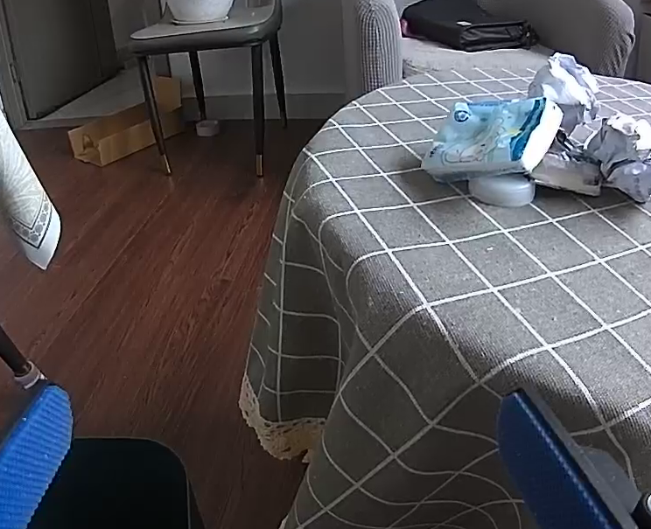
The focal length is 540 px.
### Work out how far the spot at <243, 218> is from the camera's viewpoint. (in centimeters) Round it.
134 centimeters

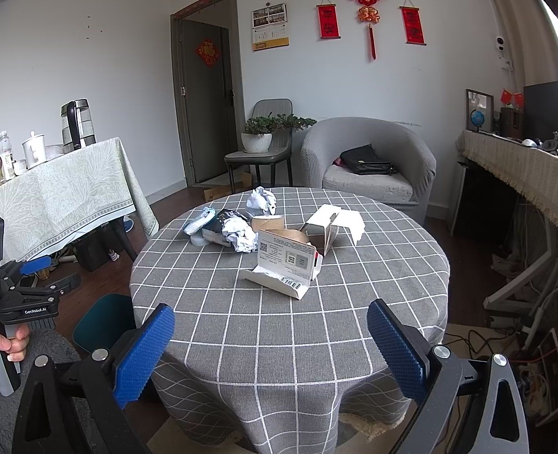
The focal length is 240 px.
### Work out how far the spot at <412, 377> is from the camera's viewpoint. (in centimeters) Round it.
6 centimeters

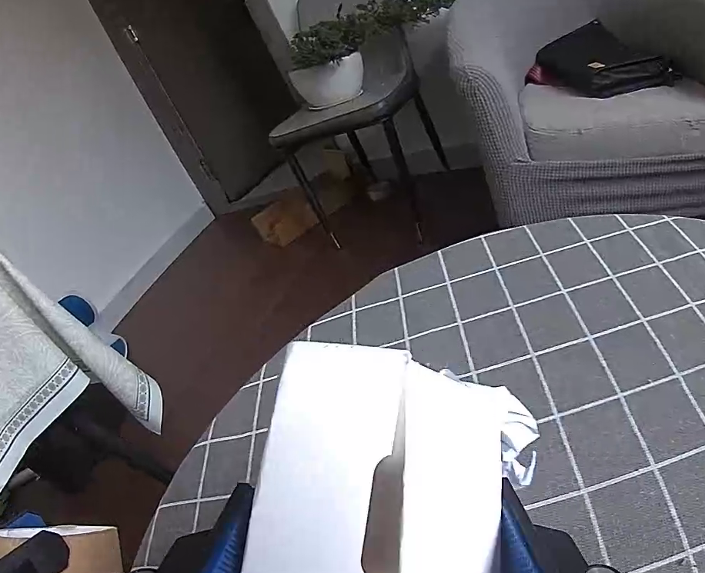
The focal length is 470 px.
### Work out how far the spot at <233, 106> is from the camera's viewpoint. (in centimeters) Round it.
247 centimeters

